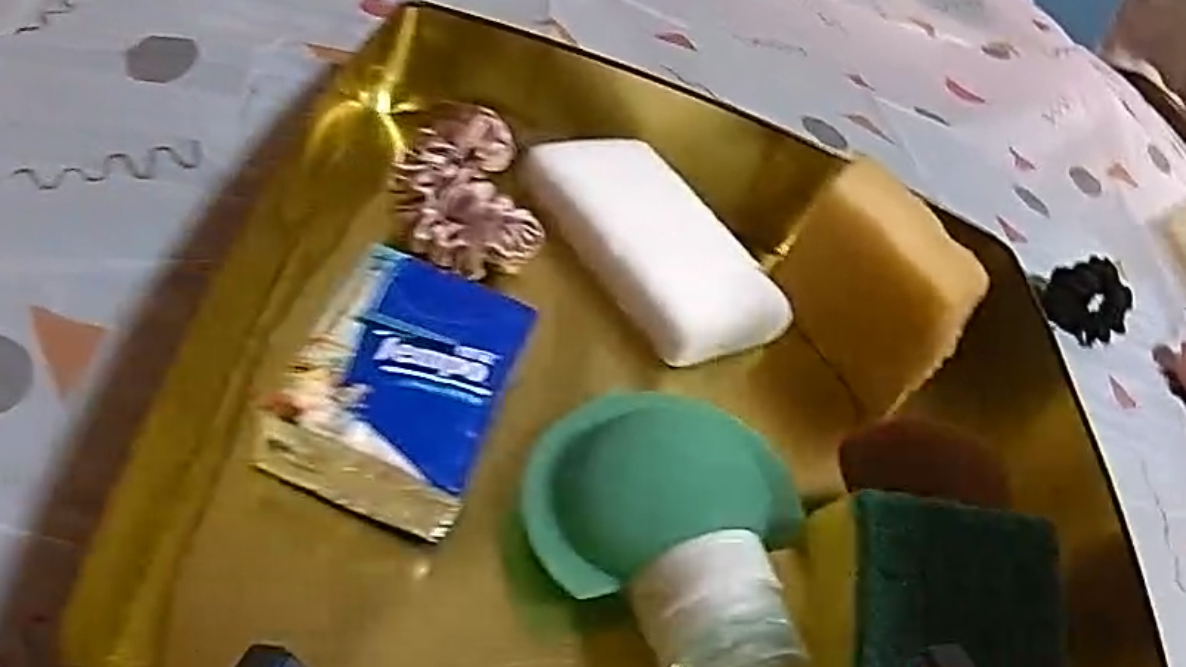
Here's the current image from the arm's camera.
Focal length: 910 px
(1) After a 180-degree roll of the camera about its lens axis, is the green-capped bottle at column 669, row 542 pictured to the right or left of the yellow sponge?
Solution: right
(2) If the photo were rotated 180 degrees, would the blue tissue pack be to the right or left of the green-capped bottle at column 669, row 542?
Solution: right
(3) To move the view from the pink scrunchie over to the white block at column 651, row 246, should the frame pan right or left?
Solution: right
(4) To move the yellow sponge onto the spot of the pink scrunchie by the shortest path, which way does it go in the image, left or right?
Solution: left
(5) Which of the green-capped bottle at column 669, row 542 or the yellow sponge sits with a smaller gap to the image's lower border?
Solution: the green-capped bottle
